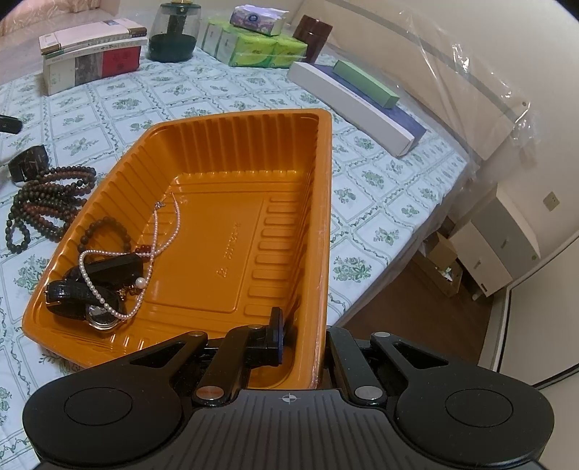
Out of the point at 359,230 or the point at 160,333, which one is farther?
the point at 359,230

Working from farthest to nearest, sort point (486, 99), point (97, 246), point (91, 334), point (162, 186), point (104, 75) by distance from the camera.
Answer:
1. point (486, 99)
2. point (104, 75)
3. point (162, 186)
4. point (97, 246)
5. point (91, 334)

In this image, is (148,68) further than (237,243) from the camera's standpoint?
Yes

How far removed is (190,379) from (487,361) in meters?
1.396

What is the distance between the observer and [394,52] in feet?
3.781

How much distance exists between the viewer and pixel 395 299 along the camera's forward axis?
1.057 m

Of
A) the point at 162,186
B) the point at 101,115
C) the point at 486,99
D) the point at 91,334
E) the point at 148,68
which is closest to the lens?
the point at 91,334

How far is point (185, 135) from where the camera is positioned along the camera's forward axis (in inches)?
10.79

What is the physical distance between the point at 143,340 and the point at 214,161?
0.678 ft

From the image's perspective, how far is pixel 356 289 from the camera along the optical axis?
29.8 centimetres

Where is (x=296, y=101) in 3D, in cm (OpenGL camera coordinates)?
(1.7, 33.4, -54.0)

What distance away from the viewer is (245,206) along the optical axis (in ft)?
0.840

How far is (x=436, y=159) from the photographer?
2.379 feet

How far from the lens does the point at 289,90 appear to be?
0.555 meters

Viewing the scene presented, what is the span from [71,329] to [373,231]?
36.8 cm

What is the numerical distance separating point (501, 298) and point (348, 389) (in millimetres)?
1768

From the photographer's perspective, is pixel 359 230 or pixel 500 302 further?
pixel 500 302

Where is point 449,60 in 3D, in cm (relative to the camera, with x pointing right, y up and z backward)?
(85.7, 101.4, -98.4)

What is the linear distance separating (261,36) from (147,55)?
0.306 m

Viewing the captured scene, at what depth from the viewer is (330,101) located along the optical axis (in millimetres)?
572

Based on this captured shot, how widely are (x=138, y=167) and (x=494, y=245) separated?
4.644ft

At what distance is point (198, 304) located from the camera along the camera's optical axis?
194mm

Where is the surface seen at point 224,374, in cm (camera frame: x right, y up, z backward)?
(-1.7, -3.2, -6.4)
